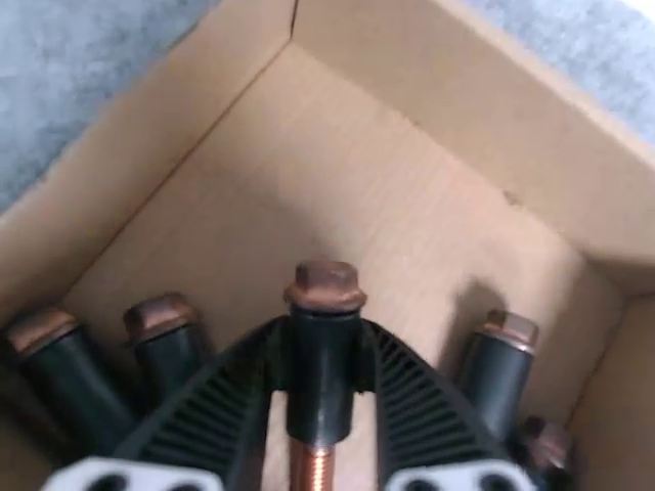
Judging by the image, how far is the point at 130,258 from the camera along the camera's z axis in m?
0.138

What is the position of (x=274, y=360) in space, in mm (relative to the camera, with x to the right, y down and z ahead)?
(-15, 27, 109)

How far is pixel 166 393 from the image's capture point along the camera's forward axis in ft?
0.387

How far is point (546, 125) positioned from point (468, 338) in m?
0.069

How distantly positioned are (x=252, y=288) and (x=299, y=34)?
0.278ft

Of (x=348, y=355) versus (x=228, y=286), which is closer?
(x=348, y=355)

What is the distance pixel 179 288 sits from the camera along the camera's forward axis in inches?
5.46

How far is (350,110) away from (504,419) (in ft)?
0.355

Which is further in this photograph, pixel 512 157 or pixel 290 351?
pixel 512 157

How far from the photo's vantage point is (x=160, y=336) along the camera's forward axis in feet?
0.395

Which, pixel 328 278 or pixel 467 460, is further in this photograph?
pixel 328 278

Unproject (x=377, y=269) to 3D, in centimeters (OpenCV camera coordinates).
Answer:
(1.2, 0.8, 15.0)

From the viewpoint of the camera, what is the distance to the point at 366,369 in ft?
0.362

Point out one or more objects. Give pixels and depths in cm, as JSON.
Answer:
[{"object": "open brown cardboard box", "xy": [481, 134], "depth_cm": 14.1}]

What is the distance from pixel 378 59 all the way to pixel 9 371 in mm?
138

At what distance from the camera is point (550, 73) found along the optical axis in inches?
4.59

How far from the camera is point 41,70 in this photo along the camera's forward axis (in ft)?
0.483

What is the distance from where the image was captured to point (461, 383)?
139 mm
